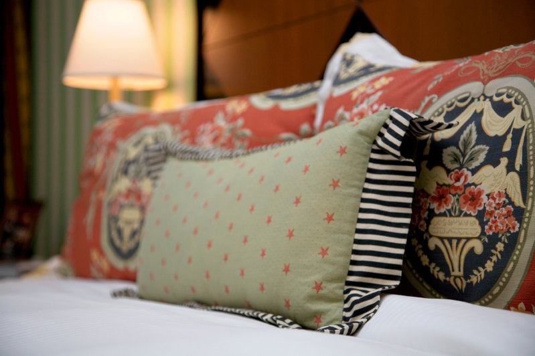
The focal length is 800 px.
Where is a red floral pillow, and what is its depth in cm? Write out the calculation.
Location: (132, 180)
Edges: (62, 252), (317, 81)
Span in the image = sqrt((317 - 62)**2 + (252 - 81)**2) = 307 px
Actual span ~ 58.0 cm
Depth = focal length * actual span / span in the image = 800 * 58.0 / 307 = 151.1 cm
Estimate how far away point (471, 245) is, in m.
0.966
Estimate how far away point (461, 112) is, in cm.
102.3
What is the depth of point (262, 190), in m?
1.066
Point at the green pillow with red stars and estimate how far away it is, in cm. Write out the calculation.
Location: (272, 228)
Edges: (139, 258), (410, 200)
Span in the image = sqrt((410 - 139)**2 + (258 - 200)**2) = 277 px
Actual span ~ 36.0 cm
Depth = focal length * actual span / span in the image = 800 * 36.0 / 277 = 104.0 cm
